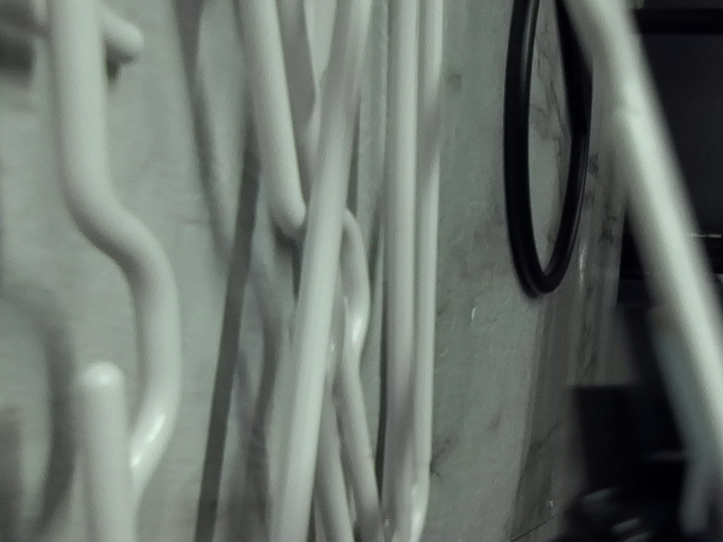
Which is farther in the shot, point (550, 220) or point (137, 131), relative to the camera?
point (550, 220)

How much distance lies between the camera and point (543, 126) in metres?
0.43

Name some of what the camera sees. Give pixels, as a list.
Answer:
- white hanger (663, 205)

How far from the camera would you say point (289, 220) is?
0.17 meters

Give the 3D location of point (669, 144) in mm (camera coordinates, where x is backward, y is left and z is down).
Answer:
(-859, -274, -112)

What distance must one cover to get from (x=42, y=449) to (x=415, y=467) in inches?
5.54

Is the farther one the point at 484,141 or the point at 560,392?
the point at 560,392

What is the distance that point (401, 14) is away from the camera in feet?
0.71

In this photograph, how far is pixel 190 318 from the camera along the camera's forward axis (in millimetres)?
143

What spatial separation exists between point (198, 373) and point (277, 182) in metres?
0.04

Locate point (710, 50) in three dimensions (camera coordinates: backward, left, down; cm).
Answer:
(-85.6, -30.8, -19.4)

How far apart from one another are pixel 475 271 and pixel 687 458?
0.21m

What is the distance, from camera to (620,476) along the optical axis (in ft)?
0.36

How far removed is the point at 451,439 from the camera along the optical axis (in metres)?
0.30

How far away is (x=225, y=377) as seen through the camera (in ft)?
0.51

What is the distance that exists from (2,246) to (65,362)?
0.67 inches

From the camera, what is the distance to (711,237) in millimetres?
837

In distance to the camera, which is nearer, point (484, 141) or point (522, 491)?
point (484, 141)
